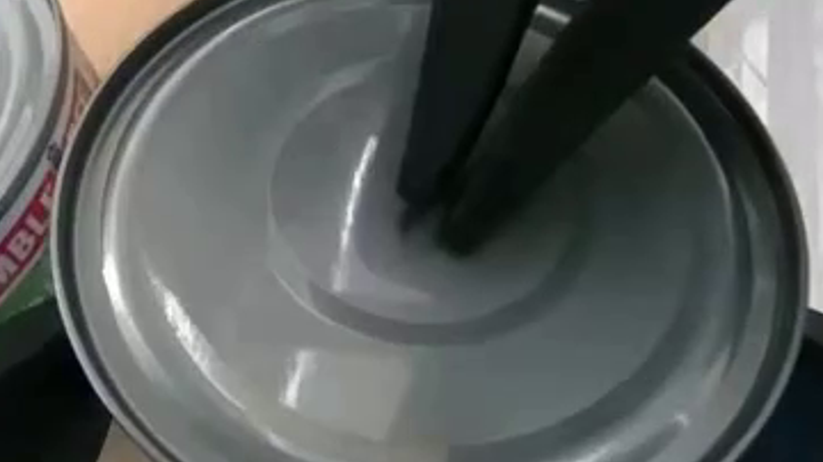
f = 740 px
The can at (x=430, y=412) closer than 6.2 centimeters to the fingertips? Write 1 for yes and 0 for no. 1
